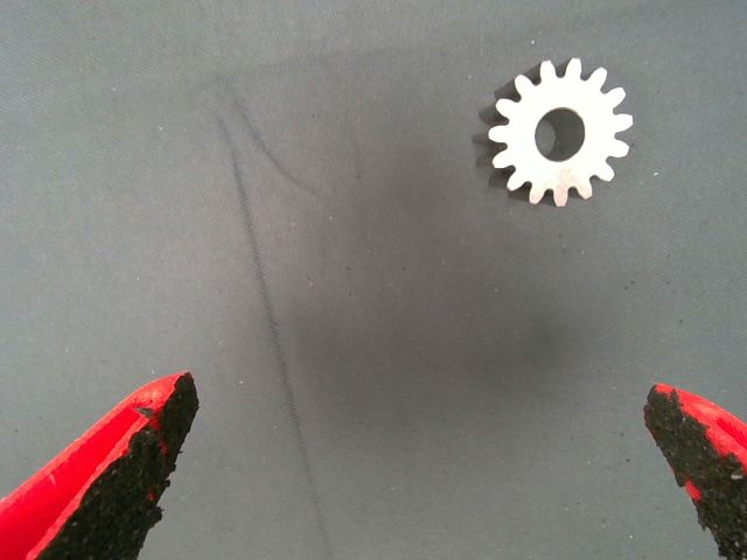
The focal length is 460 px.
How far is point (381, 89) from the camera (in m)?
0.161
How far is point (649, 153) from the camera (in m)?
0.164
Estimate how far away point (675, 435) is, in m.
0.087
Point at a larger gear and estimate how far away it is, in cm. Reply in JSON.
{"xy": [566, 92], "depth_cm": 15.3}
